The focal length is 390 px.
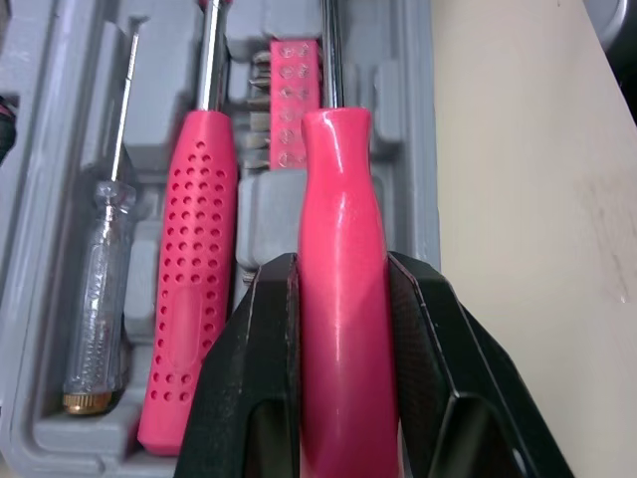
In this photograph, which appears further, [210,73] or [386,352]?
[210,73]

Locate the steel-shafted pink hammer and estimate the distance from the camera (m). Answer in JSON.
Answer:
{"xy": [343, 199], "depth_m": 0.090}

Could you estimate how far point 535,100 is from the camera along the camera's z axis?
13.3cm

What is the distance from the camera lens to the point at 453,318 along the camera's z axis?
65 mm

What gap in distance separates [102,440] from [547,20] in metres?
0.19

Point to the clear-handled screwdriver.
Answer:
(95, 289)

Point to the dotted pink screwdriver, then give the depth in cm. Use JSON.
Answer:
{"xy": [188, 278], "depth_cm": 10.6}

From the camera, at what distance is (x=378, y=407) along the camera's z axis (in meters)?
0.07

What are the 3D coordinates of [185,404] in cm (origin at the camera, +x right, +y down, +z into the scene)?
(-3.4, 4.2, 9.8)

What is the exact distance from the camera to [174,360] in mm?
101

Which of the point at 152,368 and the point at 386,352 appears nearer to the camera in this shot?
the point at 386,352

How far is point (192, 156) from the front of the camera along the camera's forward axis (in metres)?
0.12

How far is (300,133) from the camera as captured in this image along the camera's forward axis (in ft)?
0.38

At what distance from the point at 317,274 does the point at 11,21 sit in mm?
144

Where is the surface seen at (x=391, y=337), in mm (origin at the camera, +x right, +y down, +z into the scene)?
(15, 21, 81)

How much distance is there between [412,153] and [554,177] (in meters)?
0.05

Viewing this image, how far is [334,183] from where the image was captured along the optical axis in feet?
0.30

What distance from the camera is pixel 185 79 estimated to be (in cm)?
12.9

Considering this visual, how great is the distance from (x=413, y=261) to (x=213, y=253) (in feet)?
0.18
